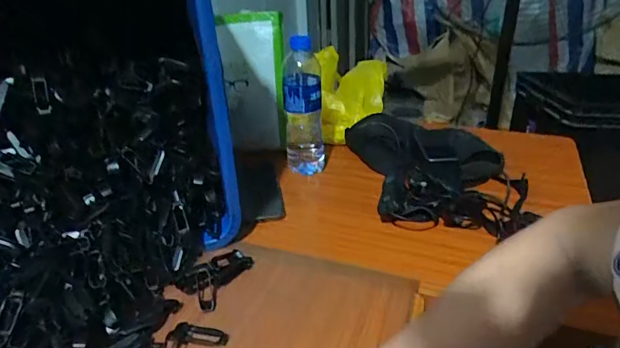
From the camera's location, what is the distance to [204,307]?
0.52m

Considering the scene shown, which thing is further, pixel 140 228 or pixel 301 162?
pixel 301 162

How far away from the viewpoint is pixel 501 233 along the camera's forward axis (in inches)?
23.34

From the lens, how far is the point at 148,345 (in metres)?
0.48

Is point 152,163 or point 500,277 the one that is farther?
point 152,163

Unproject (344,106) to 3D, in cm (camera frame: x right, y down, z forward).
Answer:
(7.7, -15.0, 99.2)

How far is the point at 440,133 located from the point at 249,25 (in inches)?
15.91

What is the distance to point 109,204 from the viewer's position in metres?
0.57

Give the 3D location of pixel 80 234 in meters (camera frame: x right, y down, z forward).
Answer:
(-0.278, 0.073, 0.541)

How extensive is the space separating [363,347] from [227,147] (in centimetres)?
28.3

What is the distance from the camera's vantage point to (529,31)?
1.71m

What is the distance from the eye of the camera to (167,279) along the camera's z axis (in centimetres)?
54.4

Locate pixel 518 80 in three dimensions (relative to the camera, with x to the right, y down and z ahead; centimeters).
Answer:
(66.3, -29.7, 141.6)

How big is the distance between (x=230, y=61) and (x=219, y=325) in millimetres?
484

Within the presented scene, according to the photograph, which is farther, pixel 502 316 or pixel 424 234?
pixel 424 234

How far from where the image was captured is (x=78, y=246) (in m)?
0.53

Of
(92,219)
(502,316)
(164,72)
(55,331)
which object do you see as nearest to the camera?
(502,316)

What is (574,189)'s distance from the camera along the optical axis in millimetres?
778

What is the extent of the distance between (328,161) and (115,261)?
1.415ft

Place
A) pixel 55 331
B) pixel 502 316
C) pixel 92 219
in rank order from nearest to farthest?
pixel 502 316 < pixel 55 331 < pixel 92 219

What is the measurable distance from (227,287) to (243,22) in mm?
489

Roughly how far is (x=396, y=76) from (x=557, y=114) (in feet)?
5.16

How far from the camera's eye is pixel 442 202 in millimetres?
632
